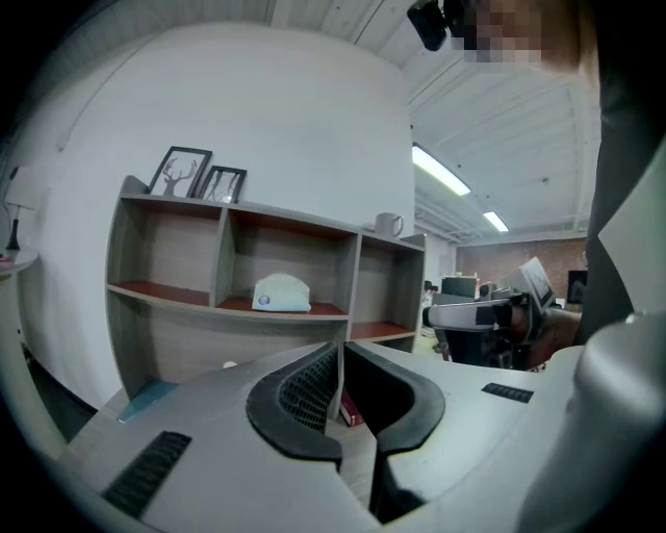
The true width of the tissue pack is 8.6 centimeters.
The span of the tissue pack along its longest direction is 12.4 centimeters.
